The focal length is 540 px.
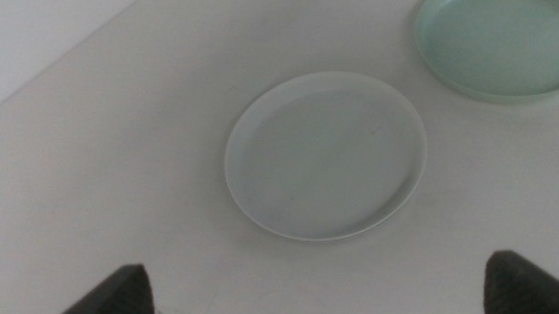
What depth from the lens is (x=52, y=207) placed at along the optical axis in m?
0.565

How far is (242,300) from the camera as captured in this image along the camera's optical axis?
1.513ft

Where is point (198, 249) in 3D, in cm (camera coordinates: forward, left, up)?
(49.9, 7.3, -8.4)

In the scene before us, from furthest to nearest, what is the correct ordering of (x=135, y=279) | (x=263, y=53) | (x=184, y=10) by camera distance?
(x=184, y=10), (x=263, y=53), (x=135, y=279)

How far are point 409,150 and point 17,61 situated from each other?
45.3cm

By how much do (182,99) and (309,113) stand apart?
6.01 inches

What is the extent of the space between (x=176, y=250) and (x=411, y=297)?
21.5 centimetres

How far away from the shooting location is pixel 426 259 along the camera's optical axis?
1.467 ft

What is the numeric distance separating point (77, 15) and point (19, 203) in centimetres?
23.3

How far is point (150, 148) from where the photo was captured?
1.926ft

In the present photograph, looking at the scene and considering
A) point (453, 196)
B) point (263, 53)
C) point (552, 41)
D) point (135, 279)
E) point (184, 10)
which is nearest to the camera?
point (135, 279)

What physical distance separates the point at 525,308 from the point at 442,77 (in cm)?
47.8

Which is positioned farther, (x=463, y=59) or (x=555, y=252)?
(x=463, y=59)

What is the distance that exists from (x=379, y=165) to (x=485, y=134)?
0.346 ft

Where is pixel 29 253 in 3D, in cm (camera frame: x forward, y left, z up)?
(53.7, 23.8, -9.2)

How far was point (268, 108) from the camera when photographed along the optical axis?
0.580 m

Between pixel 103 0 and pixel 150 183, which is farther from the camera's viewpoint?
pixel 103 0

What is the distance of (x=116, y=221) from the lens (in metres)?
0.537

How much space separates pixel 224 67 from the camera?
2.102 ft

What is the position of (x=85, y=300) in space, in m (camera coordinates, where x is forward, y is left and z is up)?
(0.100, 0.035, -0.026)

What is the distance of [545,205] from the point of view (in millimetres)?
452

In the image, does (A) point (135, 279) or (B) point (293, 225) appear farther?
(B) point (293, 225)

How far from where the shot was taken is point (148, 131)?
1.977 ft
